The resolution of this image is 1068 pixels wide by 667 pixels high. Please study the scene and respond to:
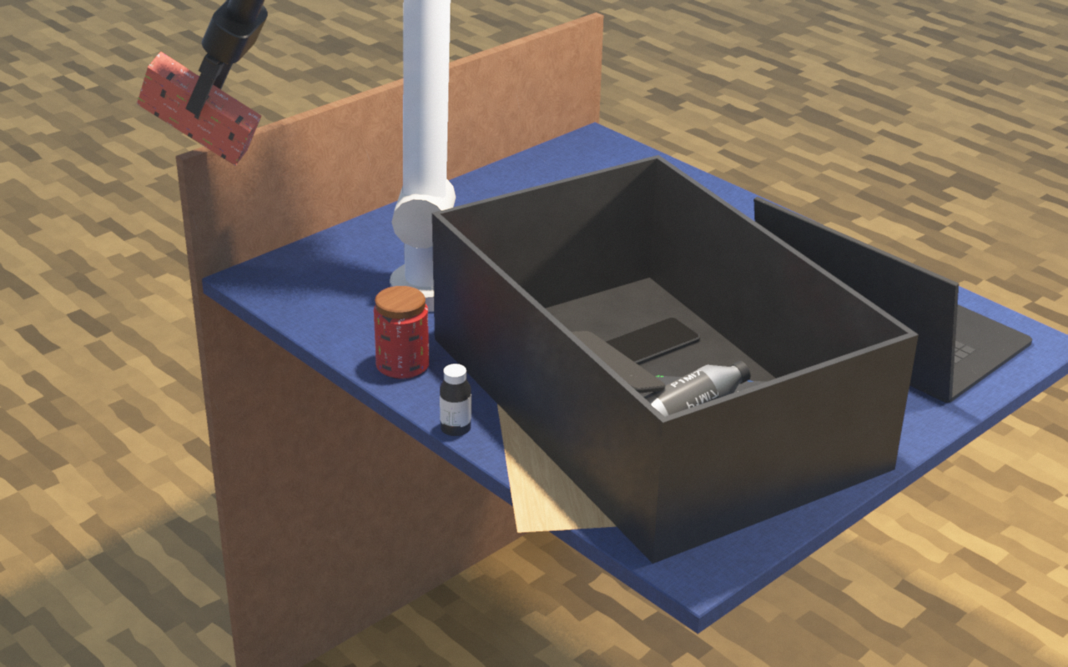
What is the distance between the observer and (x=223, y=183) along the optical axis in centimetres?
252.5

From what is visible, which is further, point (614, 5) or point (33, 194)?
point (614, 5)

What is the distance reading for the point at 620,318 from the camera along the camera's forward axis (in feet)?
8.152

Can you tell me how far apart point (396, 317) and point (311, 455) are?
72.9 cm

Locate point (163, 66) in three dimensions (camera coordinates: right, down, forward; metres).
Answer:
(-0.551, -0.398, 2.354)

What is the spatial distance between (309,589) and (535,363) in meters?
1.133

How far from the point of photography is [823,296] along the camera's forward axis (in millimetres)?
2193

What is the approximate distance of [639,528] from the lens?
2002 mm

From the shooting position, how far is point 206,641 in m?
3.213

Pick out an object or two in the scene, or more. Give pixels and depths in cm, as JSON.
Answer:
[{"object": "box", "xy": [215, 118], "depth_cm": 236.9}, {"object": "phone", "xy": [654, 340], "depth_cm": 241.6}]

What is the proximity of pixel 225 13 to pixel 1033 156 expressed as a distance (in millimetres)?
3576

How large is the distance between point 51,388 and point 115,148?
1370 millimetres

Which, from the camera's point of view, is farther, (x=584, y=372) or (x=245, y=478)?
(x=245, y=478)

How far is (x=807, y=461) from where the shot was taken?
6.754 feet

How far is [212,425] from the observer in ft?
8.947

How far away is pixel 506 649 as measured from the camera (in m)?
3.208

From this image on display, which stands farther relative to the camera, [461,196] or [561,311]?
[461,196]

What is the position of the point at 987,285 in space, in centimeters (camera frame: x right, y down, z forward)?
(127.9, -13.5, 446.1)
